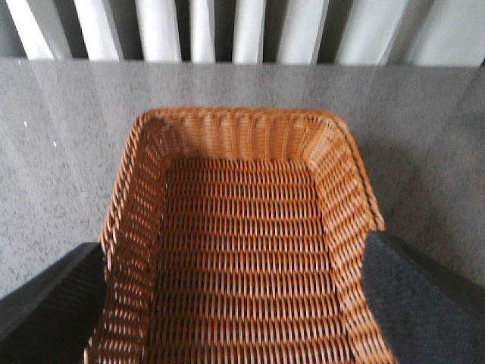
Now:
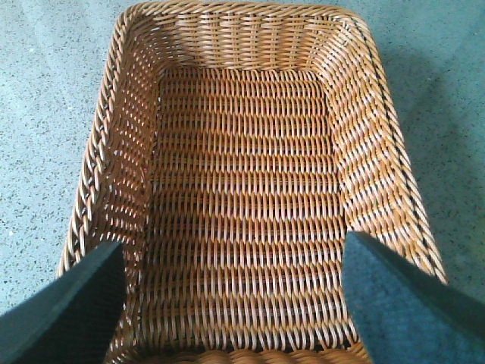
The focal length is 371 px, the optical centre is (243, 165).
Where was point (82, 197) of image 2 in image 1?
hidden
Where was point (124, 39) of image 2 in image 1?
[139, 138]
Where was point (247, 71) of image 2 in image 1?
[245, 161]
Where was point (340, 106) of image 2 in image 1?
[328, 192]
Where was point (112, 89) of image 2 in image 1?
[126, 180]
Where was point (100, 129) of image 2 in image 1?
[114, 214]
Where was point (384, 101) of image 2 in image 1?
[365, 189]
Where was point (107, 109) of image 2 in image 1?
[122, 197]
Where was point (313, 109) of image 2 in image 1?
[304, 194]
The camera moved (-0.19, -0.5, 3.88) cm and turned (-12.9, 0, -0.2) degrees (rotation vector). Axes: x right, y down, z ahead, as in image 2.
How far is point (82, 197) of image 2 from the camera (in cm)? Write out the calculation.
Same point in image 1: hidden, so can't triangulate
Depth: about 25.6 cm
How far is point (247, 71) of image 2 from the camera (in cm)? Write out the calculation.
Same point in image 1: (245, 161)
Lens distortion: small
Corrected for the turn = (245, 161) rotated by (12.9, 0, 0.2) degrees = (245, 76)
Disparity in y = 76 - 71 = 5 px, too small to triangulate
Depth: about 39.8 cm
